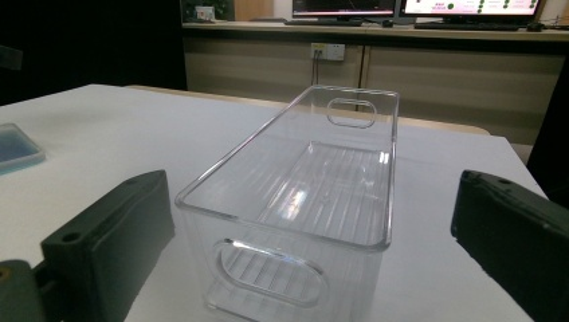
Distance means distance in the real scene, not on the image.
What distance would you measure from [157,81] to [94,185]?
1139mm

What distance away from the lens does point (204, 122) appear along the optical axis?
0.438m

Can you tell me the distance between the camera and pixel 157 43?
1.253 metres

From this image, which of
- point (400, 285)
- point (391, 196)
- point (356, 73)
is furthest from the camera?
point (356, 73)

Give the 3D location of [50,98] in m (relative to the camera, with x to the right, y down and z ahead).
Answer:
(-0.451, -0.120, 0.558)

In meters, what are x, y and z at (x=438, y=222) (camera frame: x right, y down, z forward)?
(0.128, 0.051, 0.241)

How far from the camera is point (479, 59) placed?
1.261 meters

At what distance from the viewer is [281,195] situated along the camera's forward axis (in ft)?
0.897

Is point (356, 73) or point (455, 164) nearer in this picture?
point (455, 164)

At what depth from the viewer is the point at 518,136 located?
1.364m

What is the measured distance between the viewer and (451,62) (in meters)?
1.308

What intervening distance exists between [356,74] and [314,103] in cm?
124.7

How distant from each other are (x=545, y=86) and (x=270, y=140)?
1524 mm

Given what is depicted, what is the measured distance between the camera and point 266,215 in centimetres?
24.6

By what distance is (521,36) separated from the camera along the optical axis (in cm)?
111.7

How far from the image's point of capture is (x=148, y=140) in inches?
15.02

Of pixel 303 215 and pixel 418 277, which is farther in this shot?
pixel 303 215

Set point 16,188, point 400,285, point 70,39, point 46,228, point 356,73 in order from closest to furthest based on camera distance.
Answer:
1. point 400,285
2. point 46,228
3. point 16,188
4. point 70,39
5. point 356,73

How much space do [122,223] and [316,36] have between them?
5.051 feet

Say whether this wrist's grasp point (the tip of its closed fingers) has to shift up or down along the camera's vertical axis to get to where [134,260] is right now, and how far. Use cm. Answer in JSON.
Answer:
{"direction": "down", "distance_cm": 1.8}

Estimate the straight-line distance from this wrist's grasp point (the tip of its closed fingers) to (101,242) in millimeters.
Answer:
71

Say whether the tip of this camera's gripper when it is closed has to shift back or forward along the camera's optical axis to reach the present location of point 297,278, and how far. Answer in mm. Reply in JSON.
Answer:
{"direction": "forward", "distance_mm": 56}

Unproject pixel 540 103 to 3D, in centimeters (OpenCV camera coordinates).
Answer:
(112.3, -24.8, 126.9)

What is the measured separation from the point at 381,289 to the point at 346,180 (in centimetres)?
12.7

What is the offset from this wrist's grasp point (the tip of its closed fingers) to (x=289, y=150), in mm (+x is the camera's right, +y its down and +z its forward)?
(-4, -16, 183)

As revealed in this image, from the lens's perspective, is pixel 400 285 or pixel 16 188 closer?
pixel 400 285

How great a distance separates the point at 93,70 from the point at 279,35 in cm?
88.3
